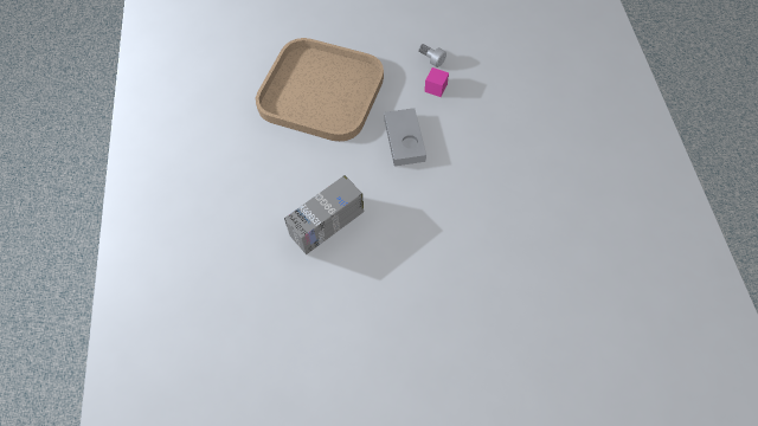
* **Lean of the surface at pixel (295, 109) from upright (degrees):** 90 degrees
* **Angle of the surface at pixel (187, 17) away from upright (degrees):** 90 degrees
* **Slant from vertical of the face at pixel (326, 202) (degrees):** 90 degrees
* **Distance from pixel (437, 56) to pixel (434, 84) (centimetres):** 6 cm
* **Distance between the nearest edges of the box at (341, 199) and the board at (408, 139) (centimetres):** 9 cm
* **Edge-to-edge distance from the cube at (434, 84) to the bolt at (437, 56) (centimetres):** 2 cm
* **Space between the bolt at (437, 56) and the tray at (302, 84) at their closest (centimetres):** 7 cm
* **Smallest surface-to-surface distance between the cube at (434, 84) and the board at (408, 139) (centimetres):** 5 cm
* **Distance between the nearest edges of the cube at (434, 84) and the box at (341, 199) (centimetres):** 23 cm
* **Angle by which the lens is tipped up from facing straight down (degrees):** 28 degrees
